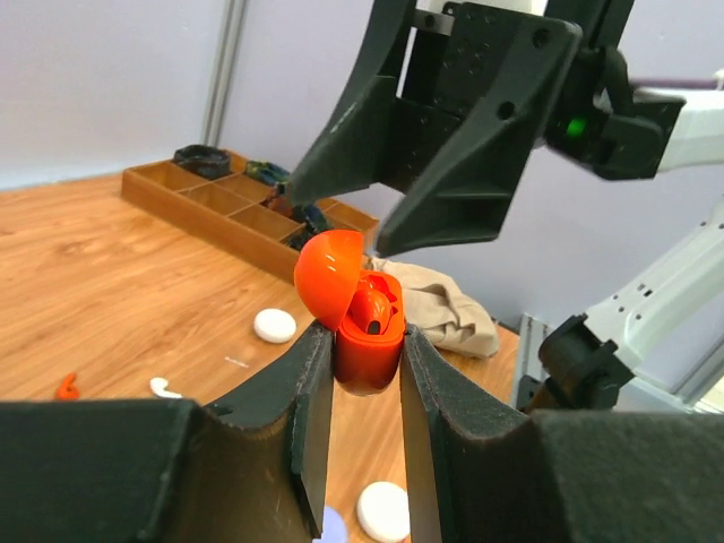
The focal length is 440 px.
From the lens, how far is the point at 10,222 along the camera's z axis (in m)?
0.531

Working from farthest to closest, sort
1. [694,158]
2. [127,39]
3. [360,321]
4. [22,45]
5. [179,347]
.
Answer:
[127,39]
[22,45]
[179,347]
[694,158]
[360,321]

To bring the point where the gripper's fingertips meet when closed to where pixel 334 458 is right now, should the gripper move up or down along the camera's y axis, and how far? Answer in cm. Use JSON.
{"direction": "down", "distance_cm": 15.2}

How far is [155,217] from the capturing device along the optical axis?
2.153ft

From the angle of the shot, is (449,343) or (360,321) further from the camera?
(449,343)

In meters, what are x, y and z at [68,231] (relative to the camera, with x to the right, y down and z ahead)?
(-0.382, -0.056, 0.555)

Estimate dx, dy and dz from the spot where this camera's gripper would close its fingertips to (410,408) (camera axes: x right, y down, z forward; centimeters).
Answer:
(1.0, 1.3, -4.7)

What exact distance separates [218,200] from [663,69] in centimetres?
70.0

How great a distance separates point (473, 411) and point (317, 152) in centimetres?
16.3

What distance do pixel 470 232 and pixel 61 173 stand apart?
0.711m

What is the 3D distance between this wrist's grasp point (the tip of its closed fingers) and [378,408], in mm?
359

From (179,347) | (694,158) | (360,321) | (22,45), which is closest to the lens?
(360,321)

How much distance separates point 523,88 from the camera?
186 millimetres

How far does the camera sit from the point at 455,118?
0.228 meters

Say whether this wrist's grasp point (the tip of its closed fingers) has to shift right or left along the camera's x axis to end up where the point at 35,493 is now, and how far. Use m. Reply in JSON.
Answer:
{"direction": "left", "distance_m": 0.022}

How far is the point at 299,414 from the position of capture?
0.076 meters

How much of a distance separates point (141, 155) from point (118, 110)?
0.343 feet

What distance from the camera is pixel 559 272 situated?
78.1cm

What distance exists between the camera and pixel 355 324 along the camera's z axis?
5.12 inches

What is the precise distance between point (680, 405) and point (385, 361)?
825 mm

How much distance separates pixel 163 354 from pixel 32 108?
42.7 cm

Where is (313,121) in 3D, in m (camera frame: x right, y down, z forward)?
(-0.107, -0.299, 0.856)

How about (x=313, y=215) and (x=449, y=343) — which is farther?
(x=313, y=215)

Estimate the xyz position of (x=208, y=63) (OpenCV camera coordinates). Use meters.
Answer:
(-0.309, -0.408, 0.845)

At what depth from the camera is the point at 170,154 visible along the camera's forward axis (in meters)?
0.869

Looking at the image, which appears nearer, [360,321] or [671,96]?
[360,321]

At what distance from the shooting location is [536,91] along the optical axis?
7.32 inches
